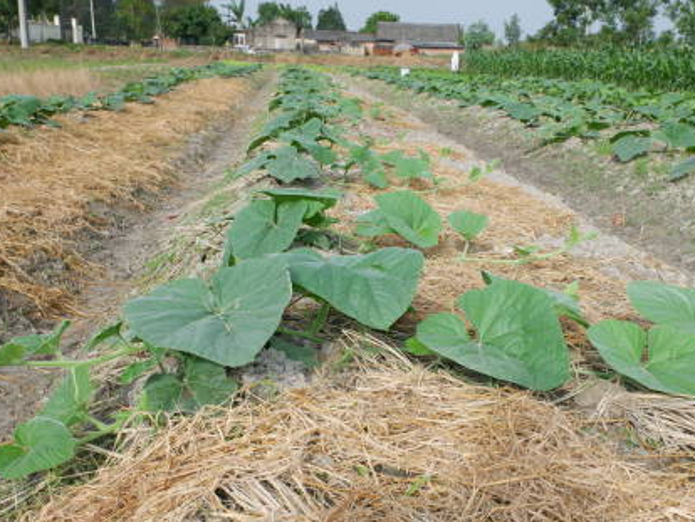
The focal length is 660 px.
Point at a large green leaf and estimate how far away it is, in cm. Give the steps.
Location: (215, 313)
Endpoints: (131, 329), (291, 296)
Size in the image = sqrt((291 - 131)^2 + (329 - 296)^2) = 163 px
True size ≈ 22.0 cm
Depth = focal length * true size / size in the image = 660 * 22.0 / 163 = 89.1 cm
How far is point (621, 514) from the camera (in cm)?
87.4
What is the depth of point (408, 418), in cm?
89.1
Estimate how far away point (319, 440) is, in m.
0.89
